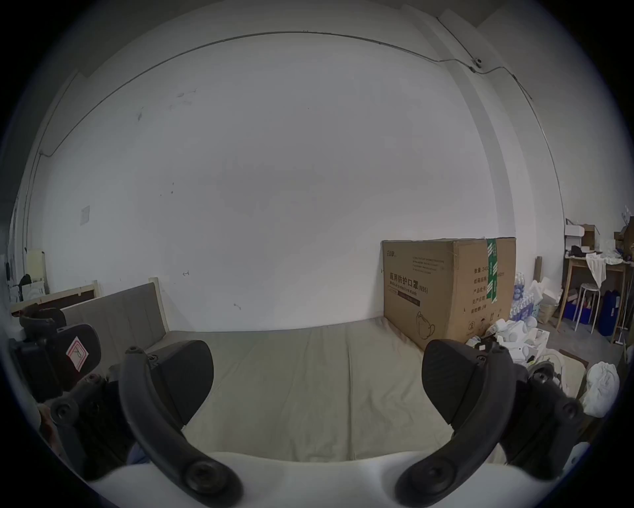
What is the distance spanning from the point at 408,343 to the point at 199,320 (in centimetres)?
124.3

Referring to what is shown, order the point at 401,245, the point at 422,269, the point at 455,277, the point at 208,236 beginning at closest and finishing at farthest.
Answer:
1. the point at 455,277
2. the point at 422,269
3. the point at 401,245
4. the point at 208,236

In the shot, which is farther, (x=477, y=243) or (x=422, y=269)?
(x=422, y=269)

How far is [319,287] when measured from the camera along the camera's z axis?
3.624 feet

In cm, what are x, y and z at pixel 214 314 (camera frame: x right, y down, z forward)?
(-65.3, 38.0, 103.8)

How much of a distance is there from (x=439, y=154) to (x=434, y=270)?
3.613 ft

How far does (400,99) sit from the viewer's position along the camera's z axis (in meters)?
1.09

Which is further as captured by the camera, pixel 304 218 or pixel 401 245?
pixel 304 218

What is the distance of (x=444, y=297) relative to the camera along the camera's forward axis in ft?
1.93

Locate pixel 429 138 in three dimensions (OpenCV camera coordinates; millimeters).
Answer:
(888, -914, 1128)

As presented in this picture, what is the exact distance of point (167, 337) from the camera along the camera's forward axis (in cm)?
88.0

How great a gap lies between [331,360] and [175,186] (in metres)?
1.37

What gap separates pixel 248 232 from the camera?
1039mm

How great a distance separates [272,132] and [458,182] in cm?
146.6

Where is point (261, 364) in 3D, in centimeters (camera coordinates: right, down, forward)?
(-24.3, 48.2, 70.7)

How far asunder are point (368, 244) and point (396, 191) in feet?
1.36

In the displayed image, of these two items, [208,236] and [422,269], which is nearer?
[422,269]

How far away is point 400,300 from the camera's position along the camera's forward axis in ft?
3.09

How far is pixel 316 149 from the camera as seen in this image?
3.451ft

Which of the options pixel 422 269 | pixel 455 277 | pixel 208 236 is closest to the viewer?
pixel 455 277

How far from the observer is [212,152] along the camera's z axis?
97.6cm

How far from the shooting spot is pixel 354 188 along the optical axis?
109.4 centimetres

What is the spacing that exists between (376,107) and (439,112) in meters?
0.69
